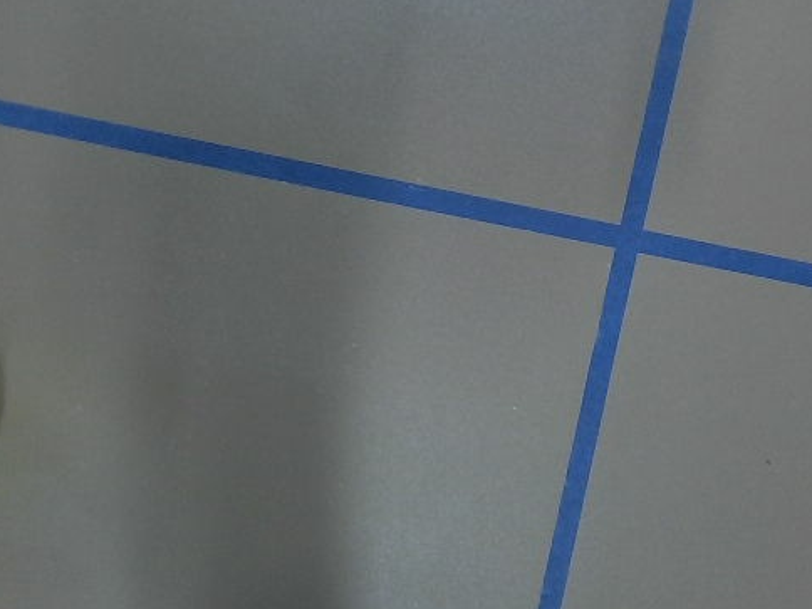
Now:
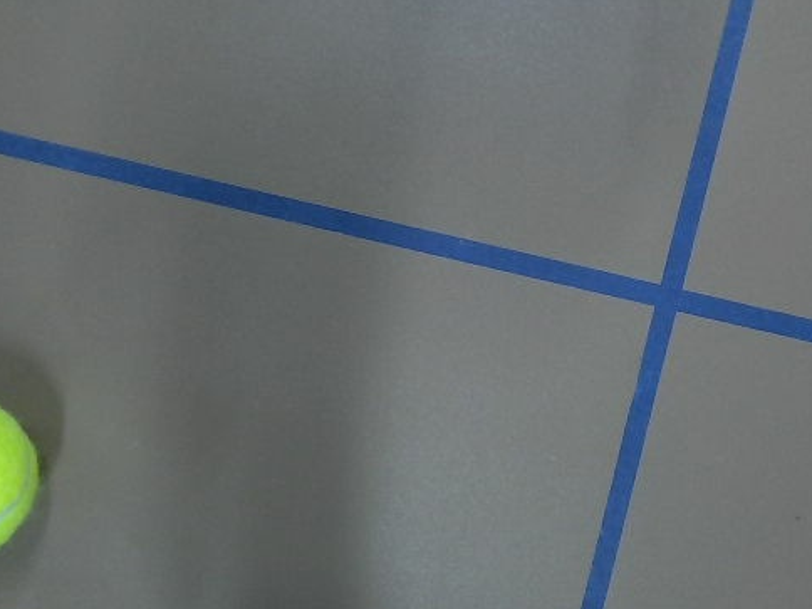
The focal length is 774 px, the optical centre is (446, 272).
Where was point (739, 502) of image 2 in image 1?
[707, 448]
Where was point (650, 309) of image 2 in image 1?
[610, 251]
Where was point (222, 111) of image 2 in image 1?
[156, 56]
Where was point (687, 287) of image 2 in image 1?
[647, 227]
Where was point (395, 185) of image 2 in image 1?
[341, 129]
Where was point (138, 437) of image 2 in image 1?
[83, 400]
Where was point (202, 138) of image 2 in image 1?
[136, 85]
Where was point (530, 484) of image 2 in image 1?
[492, 435]
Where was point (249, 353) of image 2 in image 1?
[195, 309]
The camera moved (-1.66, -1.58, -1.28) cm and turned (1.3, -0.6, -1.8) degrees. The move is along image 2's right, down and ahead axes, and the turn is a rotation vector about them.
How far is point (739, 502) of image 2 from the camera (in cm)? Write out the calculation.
In image 1: (707, 448)
Lens distortion: small
Corrected for the turn = (707, 448) rotated by (-1.3, 0.6, 1.8) degrees = (712, 476)
Disparity in x = 712 - 739 = -27 px
Pixels from centre = 712 - 446 = 266 px
Depth = (focal length * move right - pixels from centre * move ahead) / disparity = (774 * (-1.66) - 266 * (-1.28)) / (-27) = (-1284.84 - (-340.48)) / (-27) = -944.36 / (-27) = 35.0 cm
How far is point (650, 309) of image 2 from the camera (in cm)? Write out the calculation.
In image 1: (610, 251)
Lens distortion: small
Corrected for the turn = (610, 251) rotated by (-1.3, 0.6, 1.8) degrees = (619, 274)
Disparity in y = 274 - 309 = -35 px
Pixels from centre = 274 - 272 = 2 px
Depth = (focal length * move down - pixels from centre * move ahead) / disparity = (774 * (-1.58) - 2 * (-1.28)) / (-35) = (-1222.92 - (-2.56)) / (-35) = -1220.36 / (-35) = 34.9 cm
